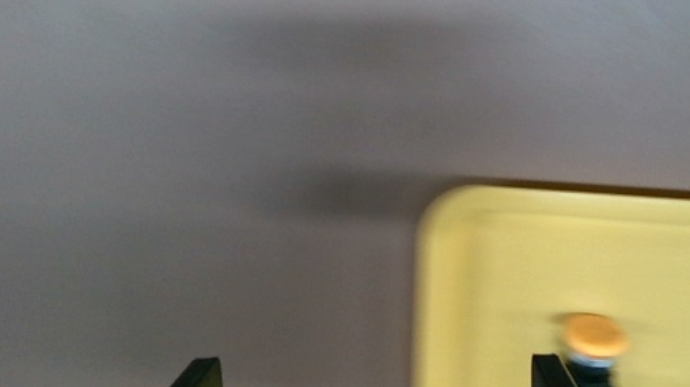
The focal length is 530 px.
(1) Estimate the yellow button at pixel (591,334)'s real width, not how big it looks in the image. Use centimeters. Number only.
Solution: 2.8
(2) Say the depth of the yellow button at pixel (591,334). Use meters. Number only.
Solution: 0.337
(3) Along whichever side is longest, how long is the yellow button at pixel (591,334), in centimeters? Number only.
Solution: 4.0
